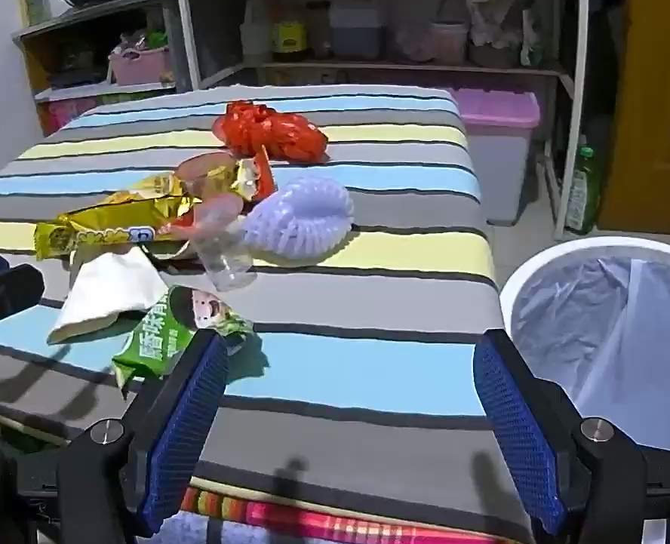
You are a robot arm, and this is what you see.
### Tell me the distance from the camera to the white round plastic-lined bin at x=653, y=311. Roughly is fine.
348 millimeters.

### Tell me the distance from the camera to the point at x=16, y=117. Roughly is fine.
1294 millimeters.

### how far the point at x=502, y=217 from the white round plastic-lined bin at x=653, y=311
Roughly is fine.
898 millimeters.

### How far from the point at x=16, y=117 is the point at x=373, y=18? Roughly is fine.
1270 millimeters.

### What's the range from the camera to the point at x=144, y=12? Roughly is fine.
1144 millimeters.

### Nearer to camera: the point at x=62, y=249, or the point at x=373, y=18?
The point at x=62, y=249.

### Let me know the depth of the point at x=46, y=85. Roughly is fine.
1362 millimeters.

